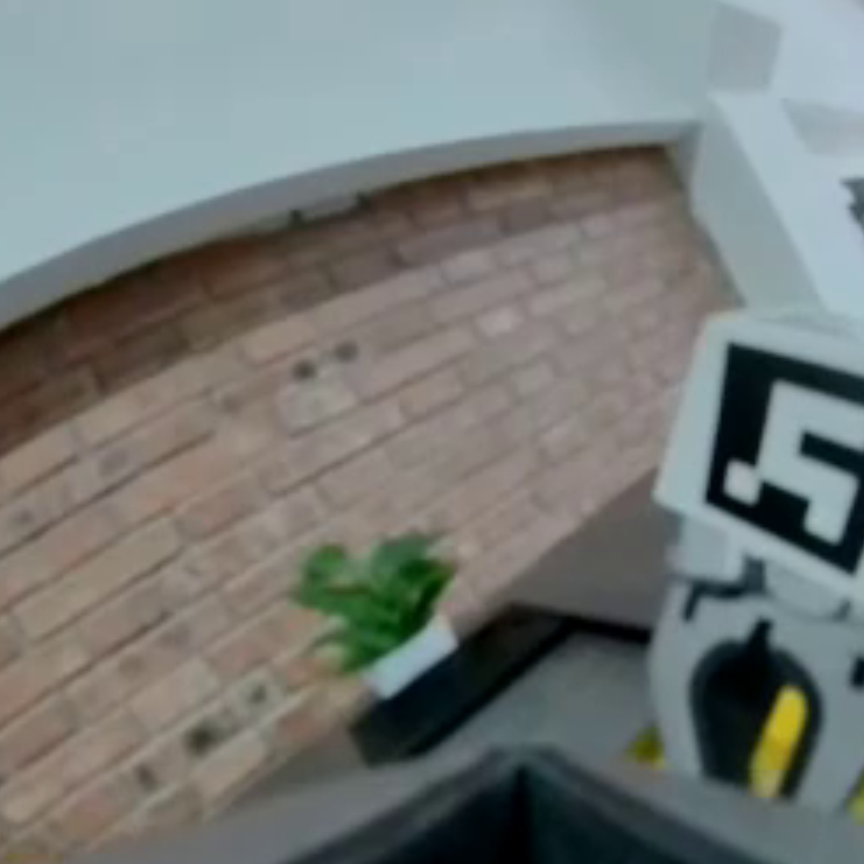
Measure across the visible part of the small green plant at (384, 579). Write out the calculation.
True size ≈ 12.1 cm
Edge pixels: (329, 617), (431, 549)
Size in pixels = √((431 − 329)² + (617 − 549)²) = 123 px
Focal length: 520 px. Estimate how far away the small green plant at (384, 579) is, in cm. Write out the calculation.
Distance = focal length × true size ÷ size in pixels = 520 × 12.1 ÷ 123 = 51.2 cm
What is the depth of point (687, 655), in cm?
18.6
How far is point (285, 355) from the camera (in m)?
0.667
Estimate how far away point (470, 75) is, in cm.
73.7
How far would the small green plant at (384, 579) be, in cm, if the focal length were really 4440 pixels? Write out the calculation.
Distance = focal length × true size ÷ size in pixels = 4440 × 12.1 ÷ 123 = 436.8 cm
